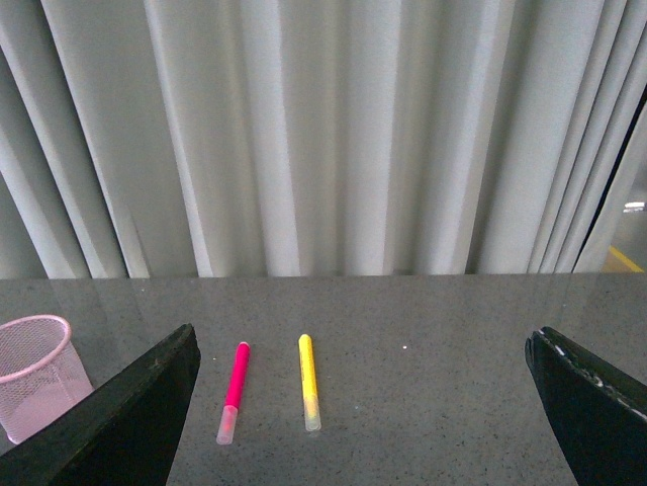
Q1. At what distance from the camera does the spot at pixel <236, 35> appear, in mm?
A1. 531 mm

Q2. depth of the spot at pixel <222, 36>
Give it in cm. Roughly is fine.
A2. 53 cm

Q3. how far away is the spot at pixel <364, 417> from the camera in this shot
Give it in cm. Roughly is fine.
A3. 42 cm

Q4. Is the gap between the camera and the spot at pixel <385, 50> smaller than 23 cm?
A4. no

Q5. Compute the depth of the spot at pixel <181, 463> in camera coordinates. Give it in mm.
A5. 376 mm

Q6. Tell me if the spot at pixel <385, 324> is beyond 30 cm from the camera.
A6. yes

